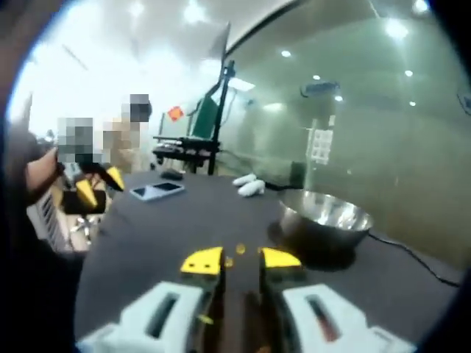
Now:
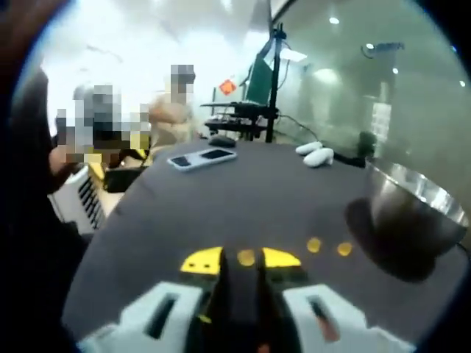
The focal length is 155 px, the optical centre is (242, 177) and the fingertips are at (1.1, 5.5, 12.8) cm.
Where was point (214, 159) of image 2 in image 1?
[167, 191]
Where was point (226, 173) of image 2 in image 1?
[179, 203]
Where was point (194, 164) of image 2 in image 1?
[152, 195]
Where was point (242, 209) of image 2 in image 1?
[194, 230]
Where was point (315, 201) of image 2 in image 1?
[245, 223]
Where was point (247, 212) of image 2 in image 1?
[198, 232]
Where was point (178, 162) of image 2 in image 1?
[139, 193]
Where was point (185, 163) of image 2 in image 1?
[144, 194]
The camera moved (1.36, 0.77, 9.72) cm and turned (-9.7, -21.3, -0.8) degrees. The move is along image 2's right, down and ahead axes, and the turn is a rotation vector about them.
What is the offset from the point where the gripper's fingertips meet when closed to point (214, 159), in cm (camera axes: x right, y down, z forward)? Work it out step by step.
Match in image 1: (167, 191)
Lens distortion: too large to triangulate
Depth by eye ≈ 35.6 cm
Right of the camera ≈ -6.5 cm
Down from the camera ≈ -4.3 cm
From the fingertips = (right, down, depth) - fingertips = (-6.5, -4.3, 35.6) - (1.1, 5.5, 12.8) = (-7.6, -9.8, 22.8) cm
Would closing now pinch that exact spot? no
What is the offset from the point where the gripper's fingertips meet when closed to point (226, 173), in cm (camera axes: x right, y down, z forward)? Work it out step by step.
Match in image 1: (179, 203)
Lens distortion: too large to triangulate
Depth by eye ≈ 30.2 cm
Right of the camera = (x - centre x) * depth / focal length = (226 - 242) * 30.2 / 155 = -3.1 cm
Down from the camera = (y - centre y) * depth / focal length = (173 - 177) * 30.2 / 155 = -0.8 cm
From the fingertips = (right, down, depth) - fingertips = (-3.1, -0.8, 30.2) - (1.1, 5.5, 12.8) = (-4.2, -6.3, 17.4) cm
Would closing now pinch that exact spot? no
